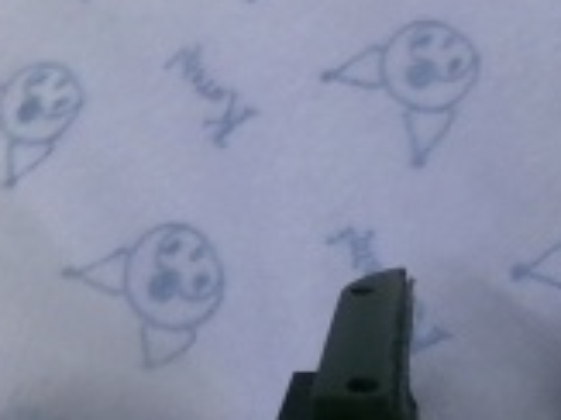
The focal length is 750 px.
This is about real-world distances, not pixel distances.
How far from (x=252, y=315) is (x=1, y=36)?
99 millimetres

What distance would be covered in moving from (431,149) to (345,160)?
0.64 inches

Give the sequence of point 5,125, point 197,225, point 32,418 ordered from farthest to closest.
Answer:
1. point 5,125
2. point 197,225
3. point 32,418

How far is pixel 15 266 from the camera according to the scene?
5.76 inches

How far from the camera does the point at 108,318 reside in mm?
135

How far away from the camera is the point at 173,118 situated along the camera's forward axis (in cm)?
15.8

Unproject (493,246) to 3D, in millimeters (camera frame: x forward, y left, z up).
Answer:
(118, -35, -6)

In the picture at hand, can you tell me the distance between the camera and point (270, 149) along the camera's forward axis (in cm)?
14.6

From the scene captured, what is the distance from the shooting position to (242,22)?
0.557 ft

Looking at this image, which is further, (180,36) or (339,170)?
(180,36)

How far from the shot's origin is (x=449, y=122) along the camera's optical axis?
0.438 ft

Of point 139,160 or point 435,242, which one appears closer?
point 435,242

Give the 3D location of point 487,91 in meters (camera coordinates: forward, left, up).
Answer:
(0.135, -0.038, 0.022)

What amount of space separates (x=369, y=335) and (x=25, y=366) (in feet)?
0.222

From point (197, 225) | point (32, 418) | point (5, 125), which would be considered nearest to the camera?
point (32, 418)

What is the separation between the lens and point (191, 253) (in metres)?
0.138

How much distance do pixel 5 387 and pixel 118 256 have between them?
29 mm

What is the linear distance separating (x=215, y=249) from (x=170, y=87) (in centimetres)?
4.3

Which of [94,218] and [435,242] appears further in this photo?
[94,218]

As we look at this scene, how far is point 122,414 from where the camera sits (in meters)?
0.121

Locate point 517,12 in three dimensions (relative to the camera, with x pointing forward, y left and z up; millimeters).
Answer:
(146, -47, 39)

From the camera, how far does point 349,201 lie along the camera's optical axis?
133 millimetres
